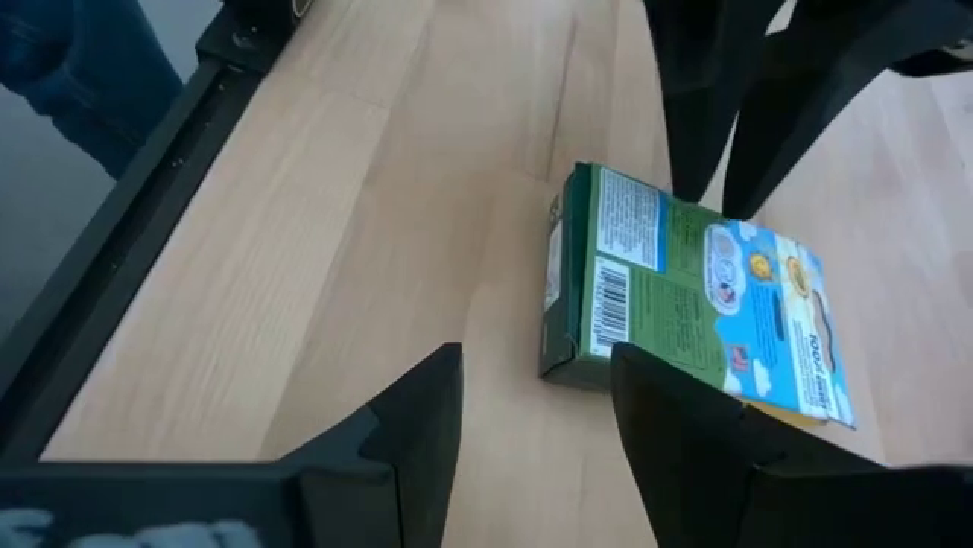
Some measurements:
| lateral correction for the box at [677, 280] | Right: 5.3 cm. |
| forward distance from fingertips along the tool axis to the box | 5.8 cm. |
